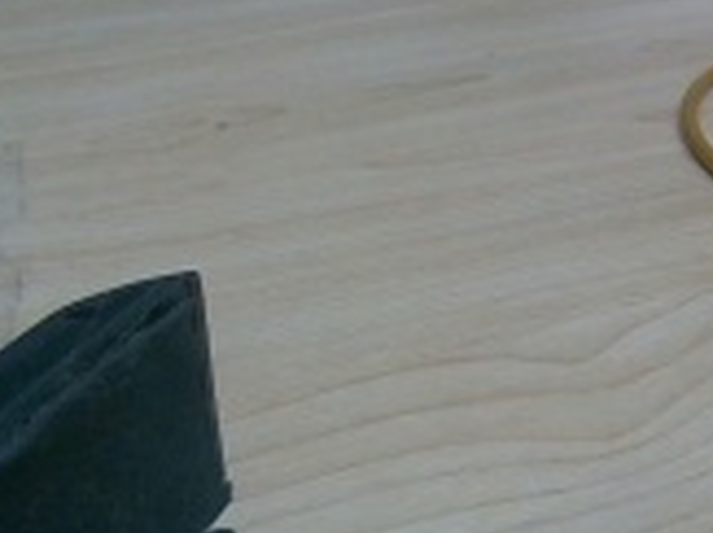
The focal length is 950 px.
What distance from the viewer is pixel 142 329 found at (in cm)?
8.3

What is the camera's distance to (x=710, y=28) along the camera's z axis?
373mm

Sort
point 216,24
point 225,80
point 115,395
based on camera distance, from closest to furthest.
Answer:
point 115,395, point 225,80, point 216,24

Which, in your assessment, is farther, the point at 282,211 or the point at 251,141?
the point at 251,141

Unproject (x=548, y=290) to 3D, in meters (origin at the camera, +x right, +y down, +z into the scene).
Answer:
(0.048, 0.006, 0.232)

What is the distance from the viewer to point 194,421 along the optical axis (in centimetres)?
8.8

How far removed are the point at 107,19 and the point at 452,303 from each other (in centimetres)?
25.9

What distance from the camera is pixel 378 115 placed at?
1.072ft

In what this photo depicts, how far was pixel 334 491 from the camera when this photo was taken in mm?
186

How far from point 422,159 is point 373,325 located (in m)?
0.085

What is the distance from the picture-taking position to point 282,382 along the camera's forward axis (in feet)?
0.709

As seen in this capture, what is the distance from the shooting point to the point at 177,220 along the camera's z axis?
282 mm

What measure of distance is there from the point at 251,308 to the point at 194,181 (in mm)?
72

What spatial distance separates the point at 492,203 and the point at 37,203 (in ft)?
0.424

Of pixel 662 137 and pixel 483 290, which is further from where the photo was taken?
pixel 662 137

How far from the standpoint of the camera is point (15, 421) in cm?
7.0

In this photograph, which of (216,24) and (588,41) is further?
(216,24)

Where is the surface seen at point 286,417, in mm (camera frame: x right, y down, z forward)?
(-14, 32, 207)

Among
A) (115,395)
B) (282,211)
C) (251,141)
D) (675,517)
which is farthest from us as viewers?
(251,141)

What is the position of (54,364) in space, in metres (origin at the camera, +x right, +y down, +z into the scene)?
(-0.022, 0.007, 0.077)

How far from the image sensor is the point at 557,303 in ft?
0.746

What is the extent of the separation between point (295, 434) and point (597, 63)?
21.2 centimetres

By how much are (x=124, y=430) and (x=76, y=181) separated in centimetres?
24.1
